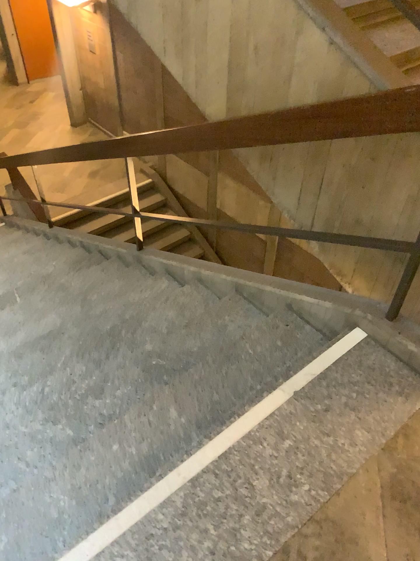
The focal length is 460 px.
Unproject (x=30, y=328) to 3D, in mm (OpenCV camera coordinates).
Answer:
(-1047, 317, 2719)

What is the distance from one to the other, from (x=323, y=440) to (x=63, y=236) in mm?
3583

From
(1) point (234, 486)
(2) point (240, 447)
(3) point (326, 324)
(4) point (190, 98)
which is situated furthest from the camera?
(4) point (190, 98)

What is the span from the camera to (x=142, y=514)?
4.17ft

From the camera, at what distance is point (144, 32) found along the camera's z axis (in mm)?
2381

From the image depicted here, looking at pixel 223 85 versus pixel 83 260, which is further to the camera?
pixel 83 260

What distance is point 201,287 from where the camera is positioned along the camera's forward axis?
262cm

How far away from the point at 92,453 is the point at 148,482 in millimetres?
261

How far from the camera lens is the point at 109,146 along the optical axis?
2719mm

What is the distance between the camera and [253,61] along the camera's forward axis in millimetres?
1851

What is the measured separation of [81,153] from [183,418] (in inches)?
77.3

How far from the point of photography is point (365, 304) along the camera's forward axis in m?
1.79

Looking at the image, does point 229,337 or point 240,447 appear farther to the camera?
point 229,337

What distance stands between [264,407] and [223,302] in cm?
94

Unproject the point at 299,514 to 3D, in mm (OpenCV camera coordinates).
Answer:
(249, 661, 1276)

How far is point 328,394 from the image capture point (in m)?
1.56

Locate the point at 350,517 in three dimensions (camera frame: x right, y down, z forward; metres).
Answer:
(0.39, 0.67, 1.27)

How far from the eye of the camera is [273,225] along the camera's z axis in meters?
2.19

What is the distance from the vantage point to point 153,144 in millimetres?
2359

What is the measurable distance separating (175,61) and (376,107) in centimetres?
125

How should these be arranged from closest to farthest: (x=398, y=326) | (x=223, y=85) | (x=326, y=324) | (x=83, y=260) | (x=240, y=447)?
1. (x=240, y=447)
2. (x=398, y=326)
3. (x=326, y=324)
4. (x=223, y=85)
5. (x=83, y=260)

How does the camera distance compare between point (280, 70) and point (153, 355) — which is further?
point (153, 355)

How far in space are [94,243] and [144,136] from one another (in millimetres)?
1685
